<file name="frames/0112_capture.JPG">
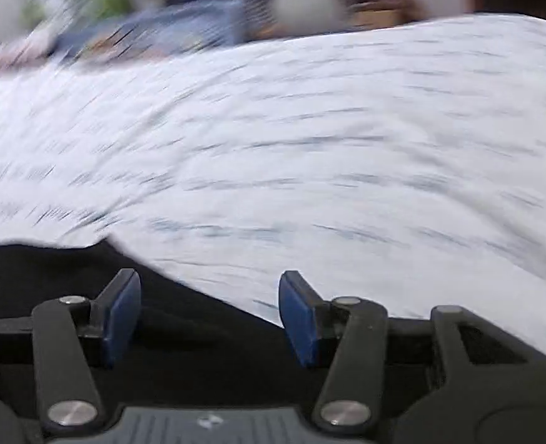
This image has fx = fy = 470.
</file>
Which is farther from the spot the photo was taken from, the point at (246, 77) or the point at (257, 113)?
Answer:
the point at (246, 77)
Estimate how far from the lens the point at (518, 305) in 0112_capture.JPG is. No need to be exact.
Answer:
169 millimeters
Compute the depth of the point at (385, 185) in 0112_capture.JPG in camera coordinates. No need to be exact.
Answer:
267 millimeters
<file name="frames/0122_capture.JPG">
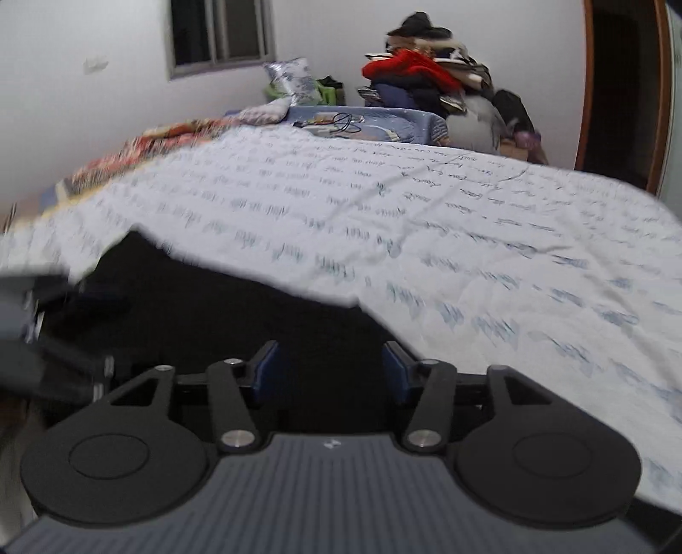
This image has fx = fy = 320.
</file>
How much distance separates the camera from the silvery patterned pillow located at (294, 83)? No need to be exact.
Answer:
2384 millimeters
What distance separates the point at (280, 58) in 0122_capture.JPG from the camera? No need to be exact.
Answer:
2670 millimeters
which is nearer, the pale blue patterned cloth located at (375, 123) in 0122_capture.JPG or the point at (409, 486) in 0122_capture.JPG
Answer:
the point at (409, 486) in 0122_capture.JPG
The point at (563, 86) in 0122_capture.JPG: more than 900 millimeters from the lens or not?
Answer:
yes
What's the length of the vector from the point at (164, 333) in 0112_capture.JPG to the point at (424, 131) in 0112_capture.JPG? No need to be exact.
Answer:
220 millimeters
